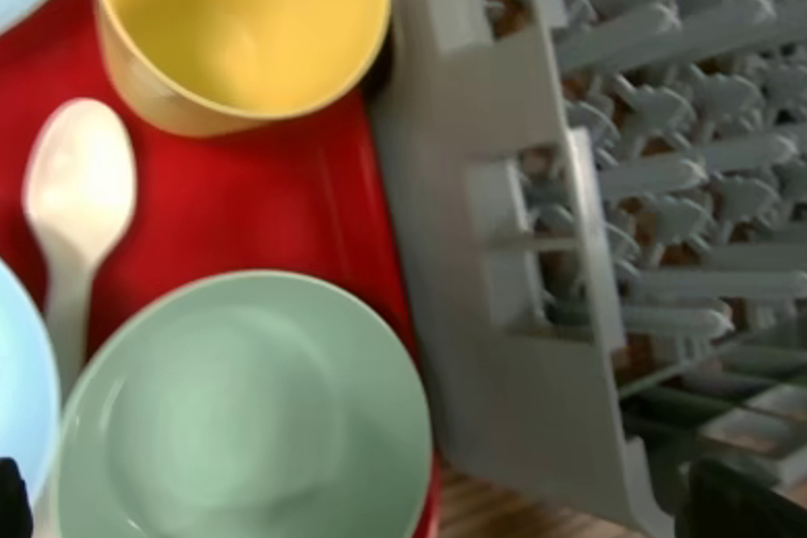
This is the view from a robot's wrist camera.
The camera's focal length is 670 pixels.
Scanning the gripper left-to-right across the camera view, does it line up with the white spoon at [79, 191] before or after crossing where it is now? Before.
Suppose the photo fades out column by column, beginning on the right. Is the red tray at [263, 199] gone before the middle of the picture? No.
